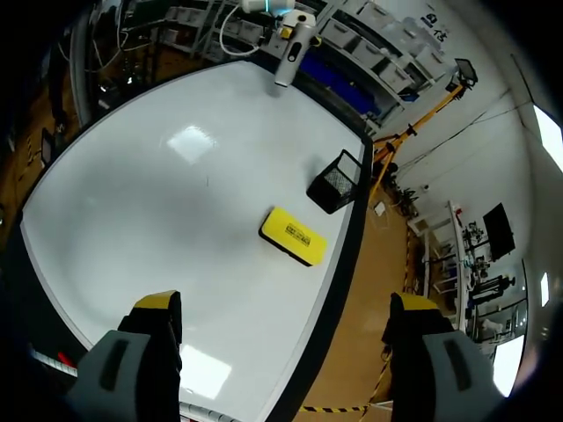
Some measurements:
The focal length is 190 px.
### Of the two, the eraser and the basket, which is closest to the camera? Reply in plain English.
Out of the eraser and the basket, closest to the camera is the eraser.

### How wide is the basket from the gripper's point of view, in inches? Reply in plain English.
Edge to edge, the basket spans 3.0 in.

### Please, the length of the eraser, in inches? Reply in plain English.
The longest side of the eraser is approximately 4.4 in.

